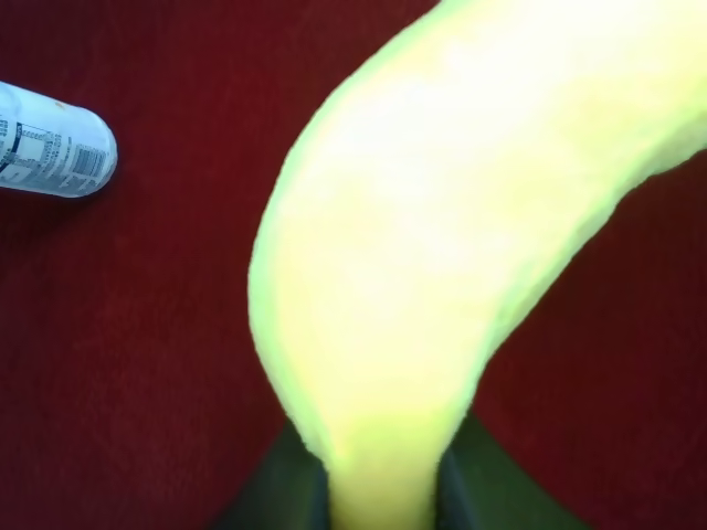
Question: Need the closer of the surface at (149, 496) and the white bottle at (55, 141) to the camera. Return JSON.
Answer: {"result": "white bottle at (55, 141)"}

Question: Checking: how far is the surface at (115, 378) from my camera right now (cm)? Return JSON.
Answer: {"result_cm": 37.6}

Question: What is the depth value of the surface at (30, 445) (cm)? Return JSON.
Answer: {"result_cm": 38.8}

